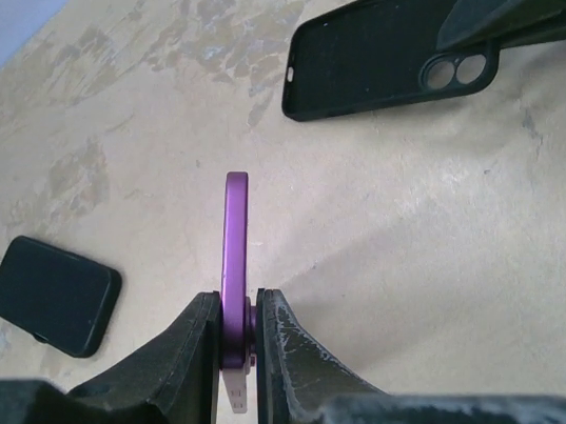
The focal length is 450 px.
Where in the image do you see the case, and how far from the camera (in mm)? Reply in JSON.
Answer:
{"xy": [388, 56], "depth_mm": 285}

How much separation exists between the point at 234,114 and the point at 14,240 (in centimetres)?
24.7

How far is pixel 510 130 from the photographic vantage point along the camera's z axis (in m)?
0.272

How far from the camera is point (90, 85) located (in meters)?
0.466

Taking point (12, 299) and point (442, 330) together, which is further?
point (12, 299)

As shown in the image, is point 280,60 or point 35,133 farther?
point 35,133

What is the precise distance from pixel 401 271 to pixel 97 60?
0.388 metres

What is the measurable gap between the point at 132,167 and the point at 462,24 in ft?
0.928

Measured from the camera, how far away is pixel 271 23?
382mm

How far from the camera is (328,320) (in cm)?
28.2

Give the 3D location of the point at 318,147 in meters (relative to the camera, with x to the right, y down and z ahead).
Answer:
(0.025, -0.045, 0.324)

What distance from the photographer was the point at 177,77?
0.411 meters

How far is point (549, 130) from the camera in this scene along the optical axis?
26.3cm

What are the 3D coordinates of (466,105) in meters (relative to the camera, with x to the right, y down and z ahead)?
(0.114, -0.066, 0.289)

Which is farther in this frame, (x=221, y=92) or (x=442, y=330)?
(x=221, y=92)

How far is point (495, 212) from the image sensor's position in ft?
0.857

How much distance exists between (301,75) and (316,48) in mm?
21

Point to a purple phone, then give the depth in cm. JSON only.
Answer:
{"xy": [236, 242], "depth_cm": 14.1}

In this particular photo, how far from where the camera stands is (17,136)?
49.6 centimetres
